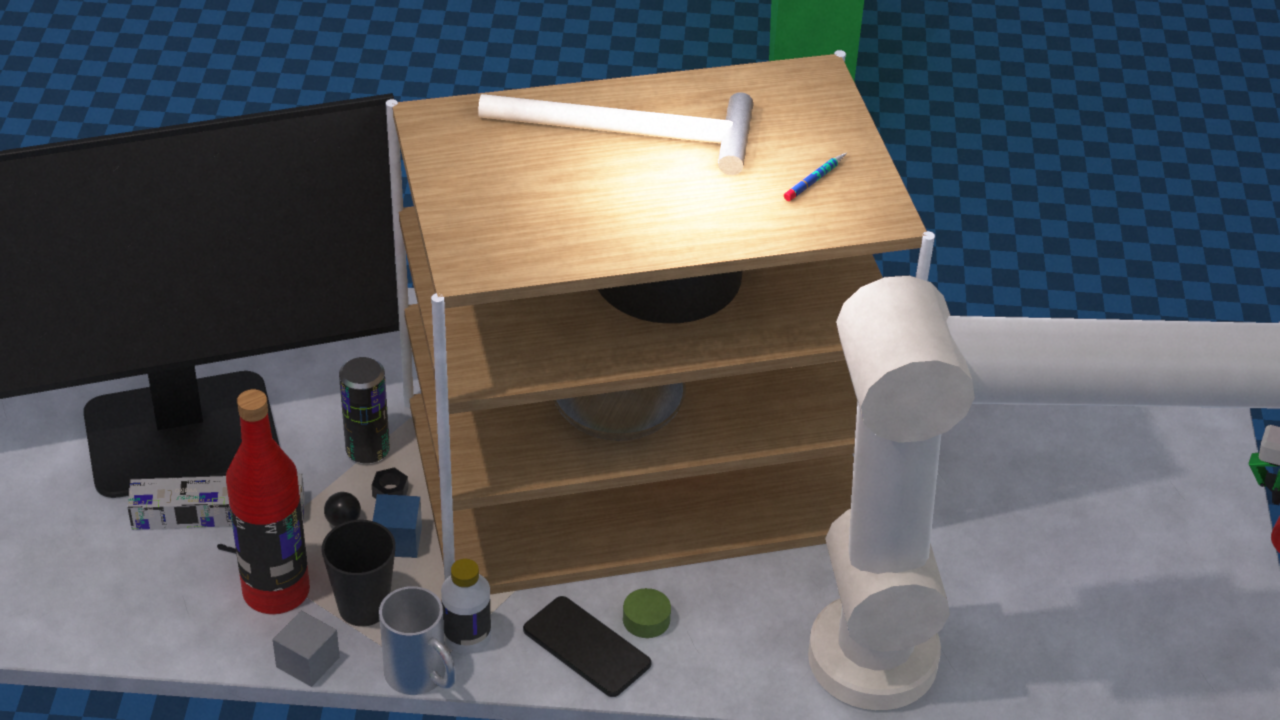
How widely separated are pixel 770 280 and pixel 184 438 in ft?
2.447

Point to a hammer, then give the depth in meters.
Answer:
[636,122], 2.343 meters

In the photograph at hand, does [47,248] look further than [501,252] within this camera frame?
Yes

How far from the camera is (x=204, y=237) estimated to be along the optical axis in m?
2.456

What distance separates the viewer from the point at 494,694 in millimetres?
2392

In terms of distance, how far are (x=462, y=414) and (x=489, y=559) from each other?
6.85 inches

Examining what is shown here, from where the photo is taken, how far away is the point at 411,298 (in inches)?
112.09

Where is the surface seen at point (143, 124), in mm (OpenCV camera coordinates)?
(-1024, -486, 4542)

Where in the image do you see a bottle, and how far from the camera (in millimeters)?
(266, 515), 2349 millimeters

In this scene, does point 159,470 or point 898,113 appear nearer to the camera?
point 159,470

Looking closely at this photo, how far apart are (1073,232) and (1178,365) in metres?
2.307

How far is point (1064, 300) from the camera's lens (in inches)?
166.90

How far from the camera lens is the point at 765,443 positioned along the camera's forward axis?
2449 mm

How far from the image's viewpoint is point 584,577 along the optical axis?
8.230 ft

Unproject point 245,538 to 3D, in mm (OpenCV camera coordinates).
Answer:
(-427, 193, 2381)

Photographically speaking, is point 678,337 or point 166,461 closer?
point 678,337

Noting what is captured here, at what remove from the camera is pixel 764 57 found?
4.779 m

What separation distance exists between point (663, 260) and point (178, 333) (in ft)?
2.126

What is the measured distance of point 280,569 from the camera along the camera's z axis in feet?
7.917
